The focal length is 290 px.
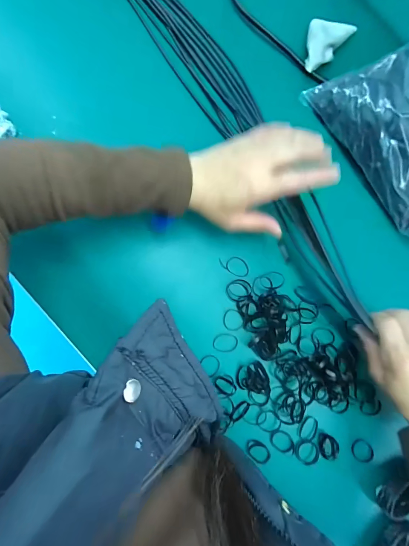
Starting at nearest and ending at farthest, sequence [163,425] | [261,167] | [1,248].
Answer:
[163,425]
[1,248]
[261,167]

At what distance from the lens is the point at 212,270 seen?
37.2 centimetres

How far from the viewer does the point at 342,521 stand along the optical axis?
14.60 inches

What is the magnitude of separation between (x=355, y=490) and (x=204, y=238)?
373 millimetres

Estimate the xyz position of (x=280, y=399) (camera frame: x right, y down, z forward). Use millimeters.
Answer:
(95, 156, 360)

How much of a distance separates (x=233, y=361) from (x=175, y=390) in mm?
205

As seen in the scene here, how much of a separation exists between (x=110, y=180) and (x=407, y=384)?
13.64 inches

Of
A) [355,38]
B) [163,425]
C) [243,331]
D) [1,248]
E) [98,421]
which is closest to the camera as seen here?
[98,421]

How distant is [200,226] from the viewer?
0.367 m

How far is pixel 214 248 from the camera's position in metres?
0.371

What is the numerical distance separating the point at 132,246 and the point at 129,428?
0.267m

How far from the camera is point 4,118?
35.0 centimetres

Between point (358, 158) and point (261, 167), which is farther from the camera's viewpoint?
point (358, 158)

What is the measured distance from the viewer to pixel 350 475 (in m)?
0.371

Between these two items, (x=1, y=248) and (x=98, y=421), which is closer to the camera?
(x=98, y=421)

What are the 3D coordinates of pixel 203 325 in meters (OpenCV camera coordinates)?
(-0.001, 0.066, 0.366)

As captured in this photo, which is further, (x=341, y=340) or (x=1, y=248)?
(x=341, y=340)

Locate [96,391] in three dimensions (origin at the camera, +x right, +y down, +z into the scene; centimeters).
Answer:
(-4.8, 5.2, 12.8)

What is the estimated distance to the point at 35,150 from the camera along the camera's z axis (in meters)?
0.237

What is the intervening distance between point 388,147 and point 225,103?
0.210 m

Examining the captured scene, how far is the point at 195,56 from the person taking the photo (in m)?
0.386

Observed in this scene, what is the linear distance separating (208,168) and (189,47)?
0.223 meters

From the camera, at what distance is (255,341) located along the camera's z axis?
348mm
